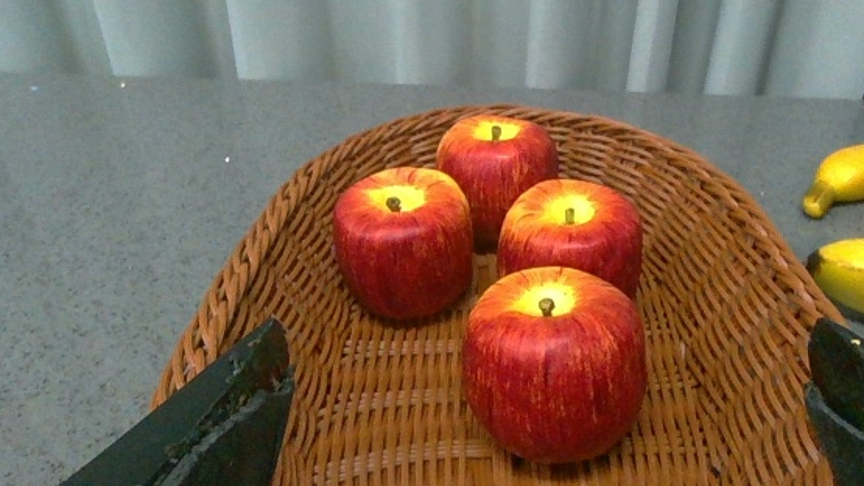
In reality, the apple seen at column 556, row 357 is 6.6 cm wide.
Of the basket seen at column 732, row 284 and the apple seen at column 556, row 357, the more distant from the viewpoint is the basket.
